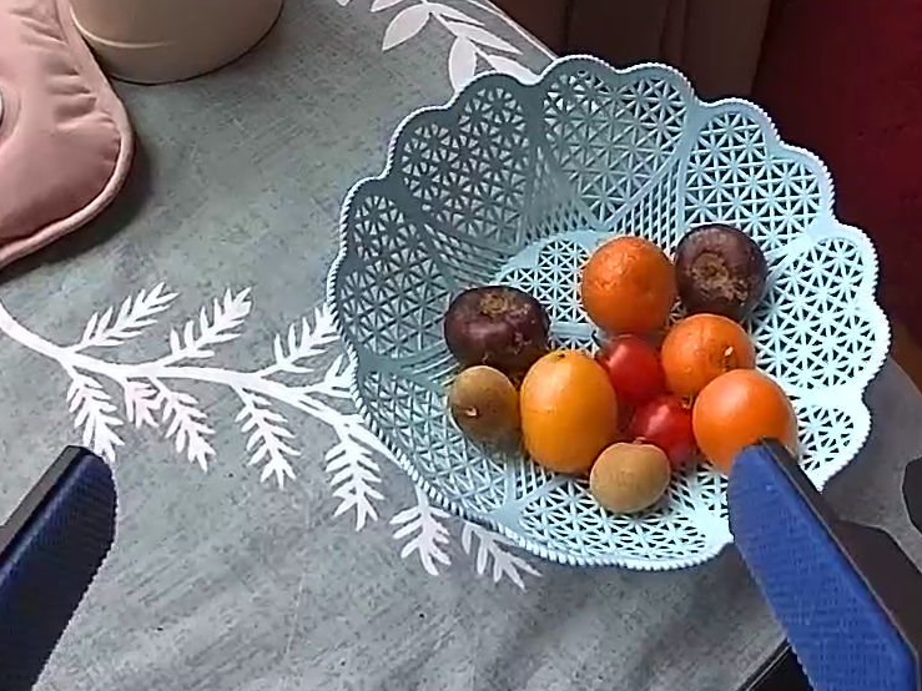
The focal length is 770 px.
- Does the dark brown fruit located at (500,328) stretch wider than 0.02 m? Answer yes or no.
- yes
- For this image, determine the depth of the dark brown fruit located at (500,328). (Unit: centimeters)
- The dark brown fruit located at (500,328) has a depth from the camera of 28.5 cm.
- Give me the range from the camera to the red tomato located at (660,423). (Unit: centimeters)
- Measured from the camera, the red tomato located at (660,423) is 26.9 cm away.
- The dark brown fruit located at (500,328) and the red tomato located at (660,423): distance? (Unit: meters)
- The direct distance between the dark brown fruit located at (500,328) and the red tomato located at (660,423) works out to 0.070 m.
